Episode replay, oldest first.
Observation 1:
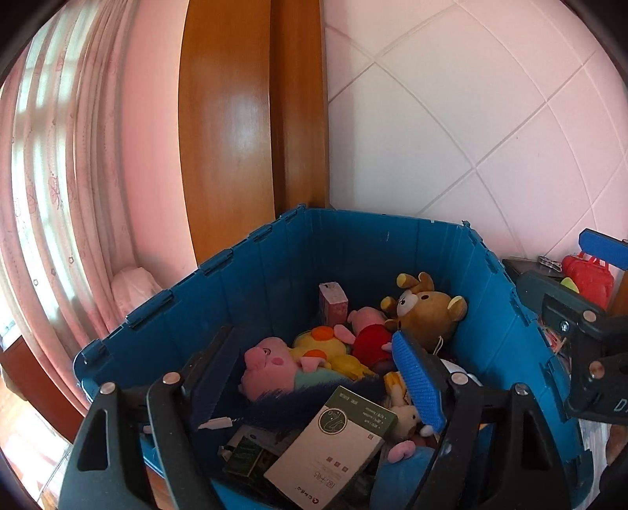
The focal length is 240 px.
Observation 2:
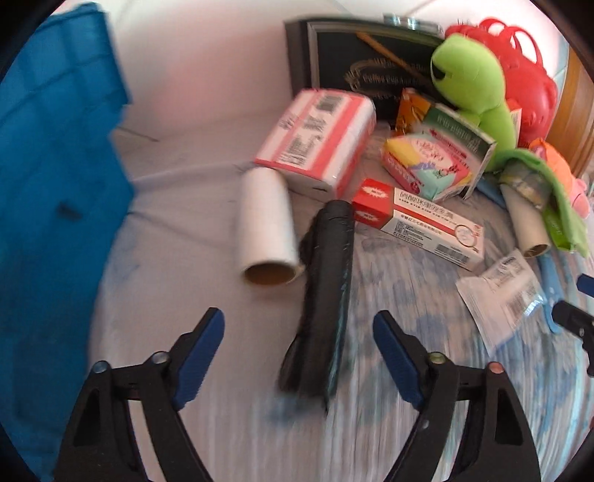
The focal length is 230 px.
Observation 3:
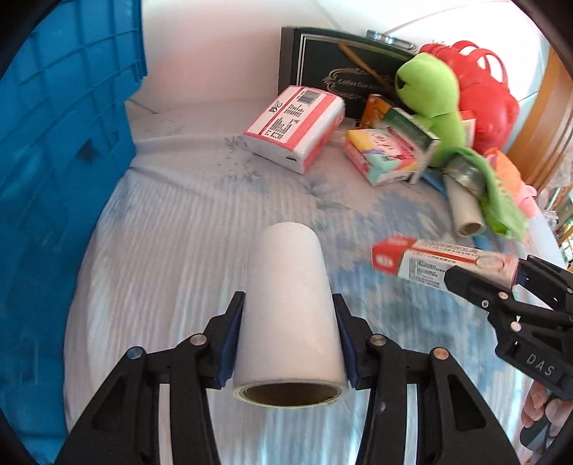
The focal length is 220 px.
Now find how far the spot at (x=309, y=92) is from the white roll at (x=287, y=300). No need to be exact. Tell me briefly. It comes to 0.27 m.
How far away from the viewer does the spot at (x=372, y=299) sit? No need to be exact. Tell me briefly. Approximately 0.19 m.
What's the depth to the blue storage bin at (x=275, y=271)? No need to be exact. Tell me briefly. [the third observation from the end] 0.44 m from the camera.
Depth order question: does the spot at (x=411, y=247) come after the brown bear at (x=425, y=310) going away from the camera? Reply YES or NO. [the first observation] YES
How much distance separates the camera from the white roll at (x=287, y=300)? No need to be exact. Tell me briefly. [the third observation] Close to 0.09 m.
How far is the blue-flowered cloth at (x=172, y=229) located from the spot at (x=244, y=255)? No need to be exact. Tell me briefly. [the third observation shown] That's roughly 0.09 m.
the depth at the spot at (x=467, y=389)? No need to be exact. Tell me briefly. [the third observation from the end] About 0.06 m from the camera.
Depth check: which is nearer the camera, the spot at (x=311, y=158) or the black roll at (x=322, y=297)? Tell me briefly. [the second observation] The black roll at (x=322, y=297), it seems.
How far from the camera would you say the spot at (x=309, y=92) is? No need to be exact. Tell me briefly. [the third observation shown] I'd estimate 0.24 m.
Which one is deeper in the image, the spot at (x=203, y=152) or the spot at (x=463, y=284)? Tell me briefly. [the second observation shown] Looks like the spot at (x=203, y=152).
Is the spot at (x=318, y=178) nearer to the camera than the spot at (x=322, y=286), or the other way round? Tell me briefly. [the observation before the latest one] Going with the spot at (x=322, y=286).
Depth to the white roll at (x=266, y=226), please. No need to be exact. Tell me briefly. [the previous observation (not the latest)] 0.16 m from the camera.
